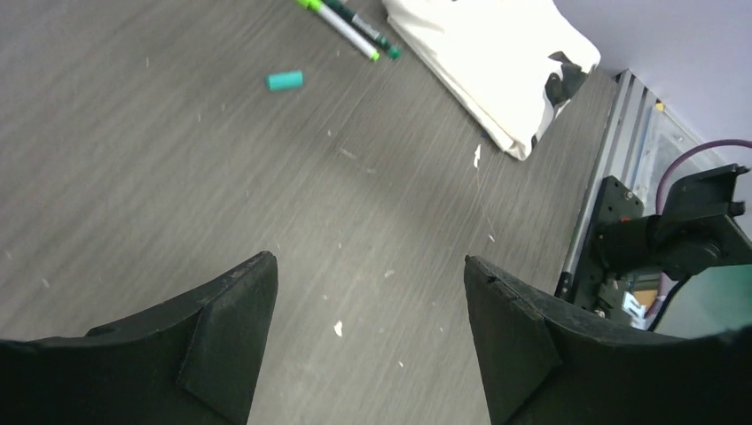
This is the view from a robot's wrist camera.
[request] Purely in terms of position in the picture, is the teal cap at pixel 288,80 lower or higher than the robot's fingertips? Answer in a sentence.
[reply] The teal cap at pixel 288,80 is higher in the picture.
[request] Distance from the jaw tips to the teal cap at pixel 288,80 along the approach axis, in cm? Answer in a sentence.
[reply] Along where the gripper points, the separation between its tips and the teal cap at pixel 288,80 is 22.2cm.
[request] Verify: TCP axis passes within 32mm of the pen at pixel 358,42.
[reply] no
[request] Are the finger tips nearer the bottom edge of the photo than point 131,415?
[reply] No.
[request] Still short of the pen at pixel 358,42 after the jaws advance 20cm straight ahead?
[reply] yes
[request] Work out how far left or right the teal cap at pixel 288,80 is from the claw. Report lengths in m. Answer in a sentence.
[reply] The left-right offset of the teal cap at pixel 288,80 with respect to the end effector is 0.074m left.
